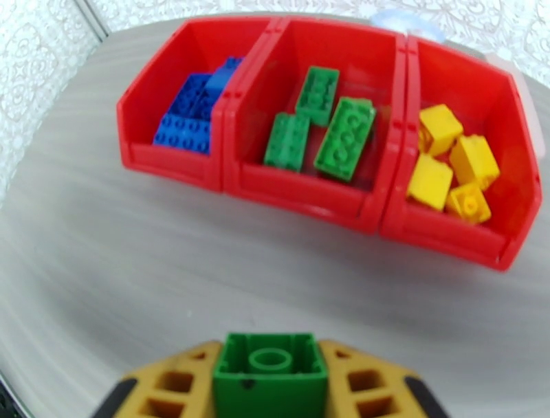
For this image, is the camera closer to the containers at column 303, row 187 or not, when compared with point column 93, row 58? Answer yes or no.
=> yes
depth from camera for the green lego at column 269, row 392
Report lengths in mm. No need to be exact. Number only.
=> 63
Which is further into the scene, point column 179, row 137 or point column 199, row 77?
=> point column 199, row 77
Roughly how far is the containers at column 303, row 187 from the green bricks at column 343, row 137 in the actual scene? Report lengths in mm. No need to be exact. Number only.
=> 61
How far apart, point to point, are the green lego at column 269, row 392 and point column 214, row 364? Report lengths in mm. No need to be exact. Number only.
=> 19
